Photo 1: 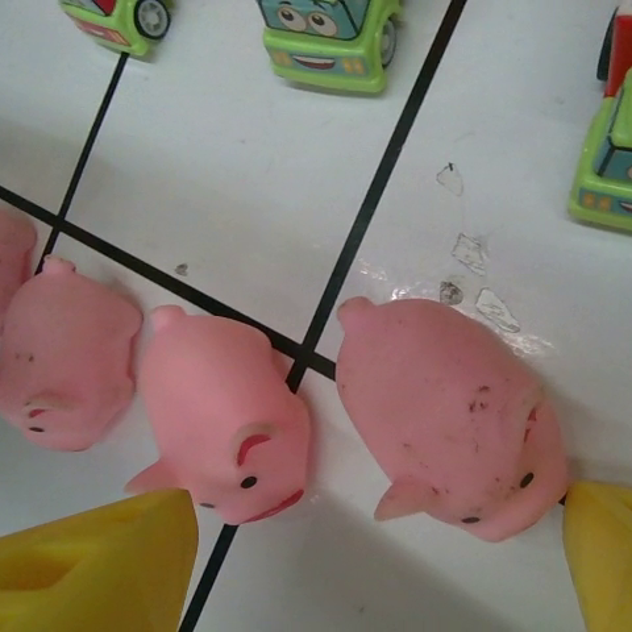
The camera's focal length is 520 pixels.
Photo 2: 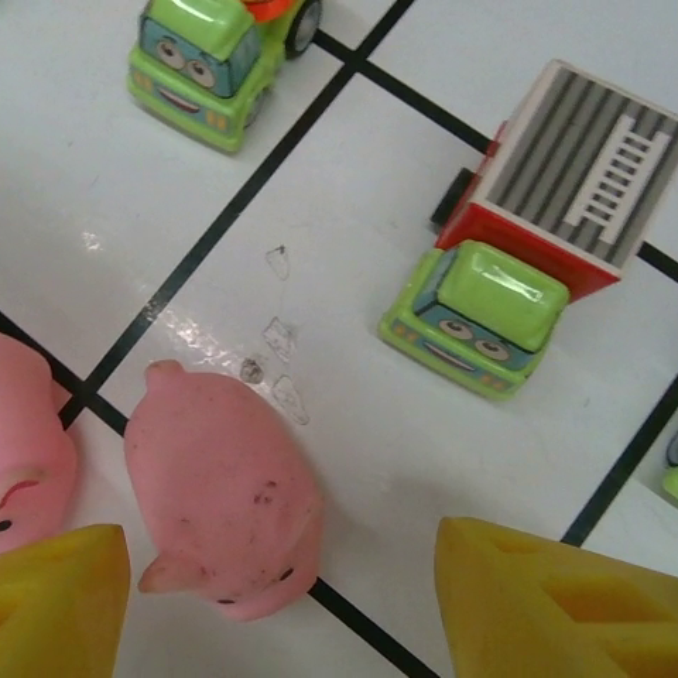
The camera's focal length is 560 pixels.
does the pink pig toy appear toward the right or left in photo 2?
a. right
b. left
b
